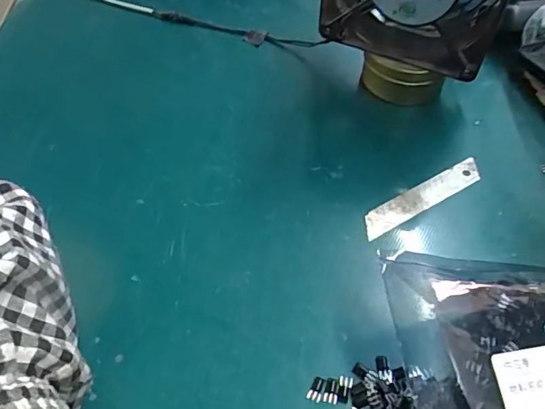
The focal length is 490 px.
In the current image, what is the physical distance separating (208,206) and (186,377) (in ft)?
0.36

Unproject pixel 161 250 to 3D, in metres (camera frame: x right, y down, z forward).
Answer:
(-0.068, 0.028, 0.299)

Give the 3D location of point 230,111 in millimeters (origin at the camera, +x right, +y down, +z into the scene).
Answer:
(-32, -72, 380)

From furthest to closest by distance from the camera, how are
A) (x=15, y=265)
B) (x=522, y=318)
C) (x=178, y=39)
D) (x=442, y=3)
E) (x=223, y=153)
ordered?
(x=178, y=39)
(x=223, y=153)
(x=442, y=3)
(x=522, y=318)
(x=15, y=265)

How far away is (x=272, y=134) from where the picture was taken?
362mm

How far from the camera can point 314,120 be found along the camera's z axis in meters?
0.38

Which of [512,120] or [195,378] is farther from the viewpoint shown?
[512,120]

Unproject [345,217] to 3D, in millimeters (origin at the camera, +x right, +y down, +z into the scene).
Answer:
(46, 8, 309)

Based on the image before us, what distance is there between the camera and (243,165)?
0.34m

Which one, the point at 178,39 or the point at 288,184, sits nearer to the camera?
the point at 288,184

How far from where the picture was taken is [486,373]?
229 mm

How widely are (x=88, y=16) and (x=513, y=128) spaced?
1.261 ft

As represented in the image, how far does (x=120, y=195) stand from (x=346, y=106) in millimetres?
188

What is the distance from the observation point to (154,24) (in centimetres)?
44.0

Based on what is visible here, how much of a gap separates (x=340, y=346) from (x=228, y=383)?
0.203ft

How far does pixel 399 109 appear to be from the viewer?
37.2 centimetres

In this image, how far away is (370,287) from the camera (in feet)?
0.92

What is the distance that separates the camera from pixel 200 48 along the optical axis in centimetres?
42.1

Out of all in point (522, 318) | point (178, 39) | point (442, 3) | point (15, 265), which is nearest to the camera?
point (15, 265)

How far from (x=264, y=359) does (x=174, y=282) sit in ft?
0.23

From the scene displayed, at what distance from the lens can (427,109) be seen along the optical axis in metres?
0.37

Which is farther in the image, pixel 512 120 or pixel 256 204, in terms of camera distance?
pixel 512 120

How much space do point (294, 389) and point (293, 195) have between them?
126 mm
